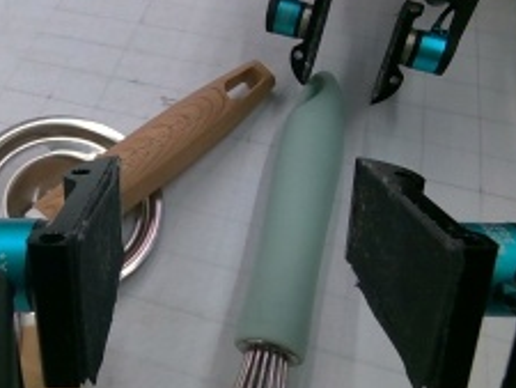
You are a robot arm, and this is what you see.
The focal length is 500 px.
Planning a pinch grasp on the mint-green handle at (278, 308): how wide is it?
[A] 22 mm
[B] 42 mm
[A]
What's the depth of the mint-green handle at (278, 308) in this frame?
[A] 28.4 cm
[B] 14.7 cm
[B]
